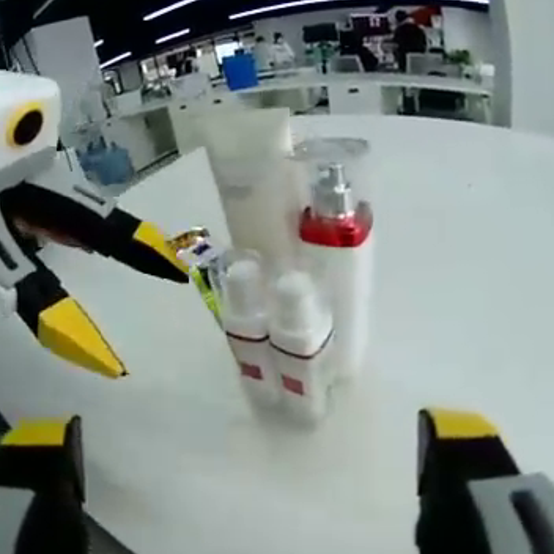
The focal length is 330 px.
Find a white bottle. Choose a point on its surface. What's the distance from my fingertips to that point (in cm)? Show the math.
Where the fingertips would meet: pixel (276, 405), depth ≈ 12.8 cm
White bottle: pixel (299, 323), depth ≈ 15.5 cm
Forward = object depth - fingertip depth = 15.5 - 12.8 = 2.7 cm
Right of the fingertips ≈ 1.3 cm
Down from the fingertips ≈ -3.0 cm
Total distance = √(forward² + right² + down²) = √(2.7² + 1.3² + (-3.0)²) = 4.2 cm
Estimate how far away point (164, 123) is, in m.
3.560
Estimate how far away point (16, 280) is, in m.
0.139
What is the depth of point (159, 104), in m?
2.847
